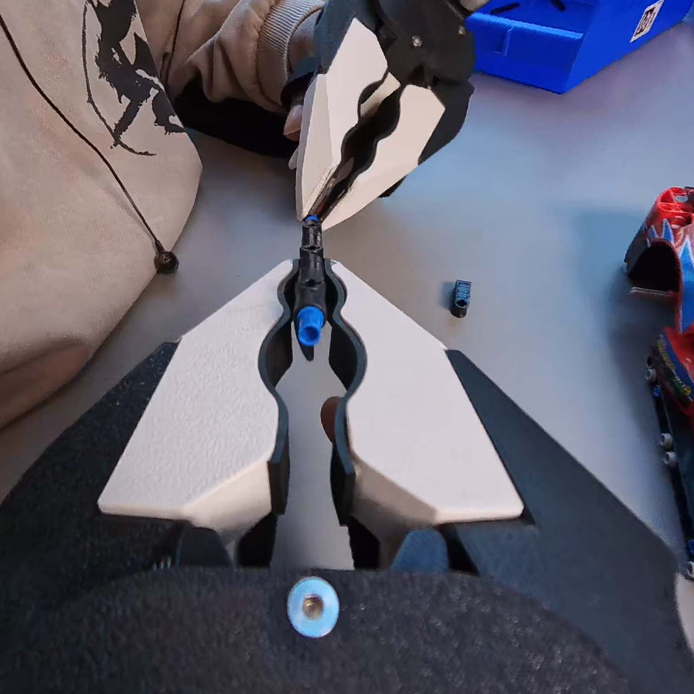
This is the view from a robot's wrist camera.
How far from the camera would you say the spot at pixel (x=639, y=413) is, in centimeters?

The spot at pixel (x=639, y=413) sits about 20.4 centimeters away.

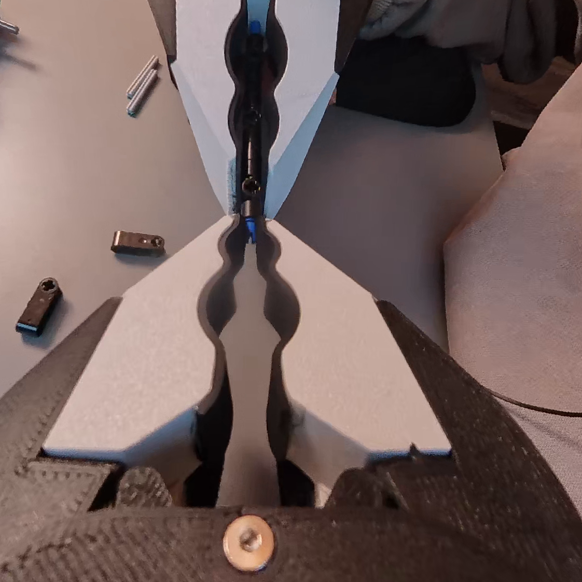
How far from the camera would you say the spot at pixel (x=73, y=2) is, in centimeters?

The spot at pixel (x=73, y=2) sits about 24.5 centimeters away.

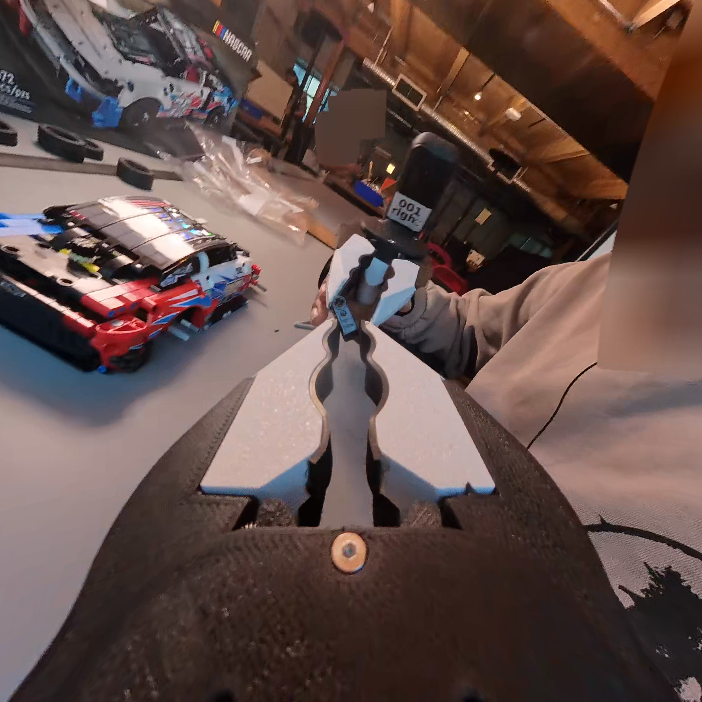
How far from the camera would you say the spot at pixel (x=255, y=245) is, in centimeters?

The spot at pixel (x=255, y=245) sits about 50.3 centimeters away.

